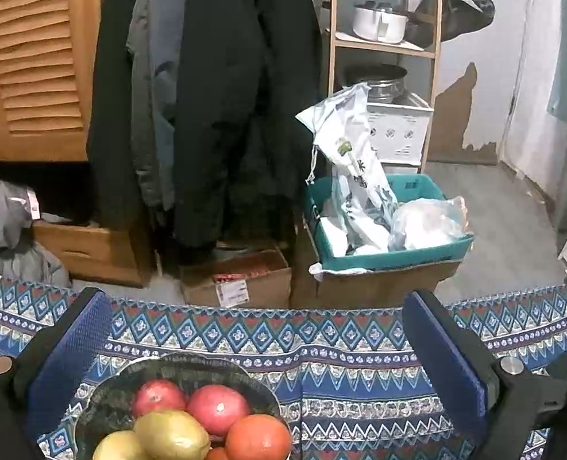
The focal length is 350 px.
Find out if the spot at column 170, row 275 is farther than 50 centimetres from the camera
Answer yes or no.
yes
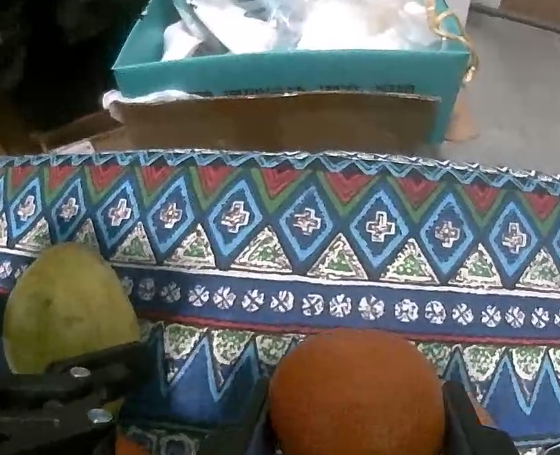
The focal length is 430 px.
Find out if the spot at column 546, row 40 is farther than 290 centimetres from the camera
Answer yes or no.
no
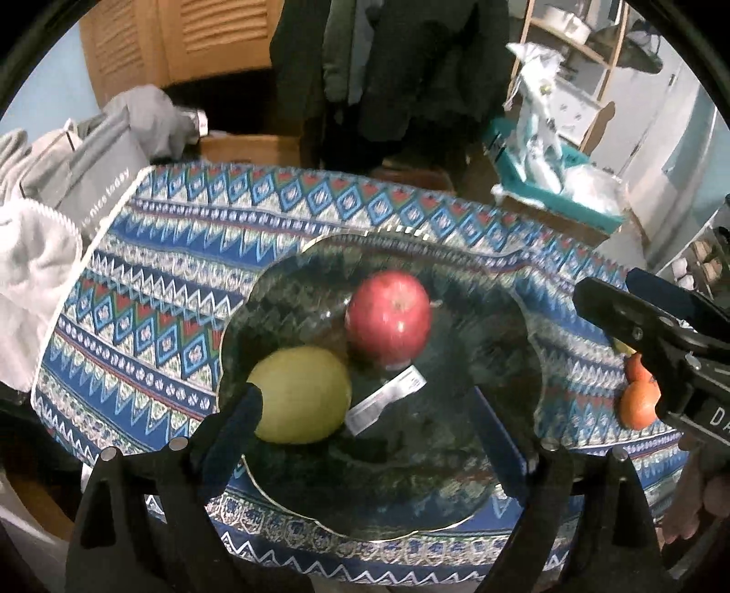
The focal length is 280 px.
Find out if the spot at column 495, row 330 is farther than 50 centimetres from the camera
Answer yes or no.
no
